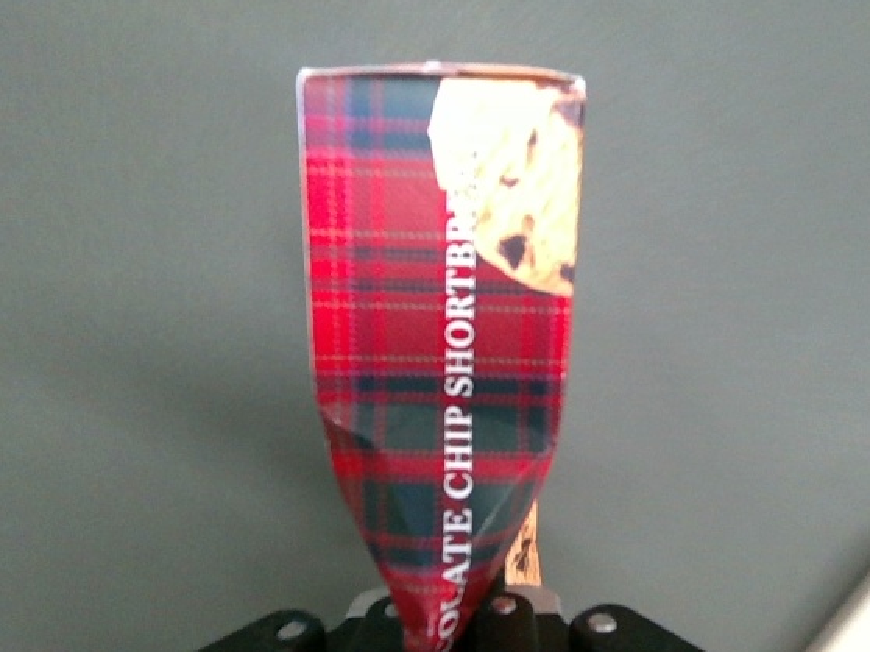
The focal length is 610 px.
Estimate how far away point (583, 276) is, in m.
0.230
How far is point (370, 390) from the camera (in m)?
0.095
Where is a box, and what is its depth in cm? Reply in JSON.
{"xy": [445, 320], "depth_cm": 9.3}
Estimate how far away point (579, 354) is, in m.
0.235
